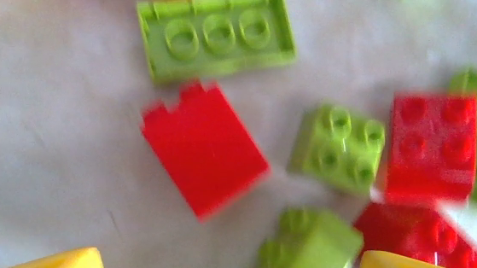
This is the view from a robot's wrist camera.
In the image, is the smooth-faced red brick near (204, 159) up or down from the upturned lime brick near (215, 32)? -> down
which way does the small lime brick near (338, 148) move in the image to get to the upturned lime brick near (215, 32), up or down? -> up
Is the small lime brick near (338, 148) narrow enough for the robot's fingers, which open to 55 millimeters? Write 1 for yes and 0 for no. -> 1
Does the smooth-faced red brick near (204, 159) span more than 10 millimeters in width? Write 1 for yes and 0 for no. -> 1
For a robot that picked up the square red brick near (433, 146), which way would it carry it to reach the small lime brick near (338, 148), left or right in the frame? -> left
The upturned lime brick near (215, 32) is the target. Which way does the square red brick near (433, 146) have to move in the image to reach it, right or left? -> left
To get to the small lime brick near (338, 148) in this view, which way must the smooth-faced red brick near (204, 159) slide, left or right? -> right
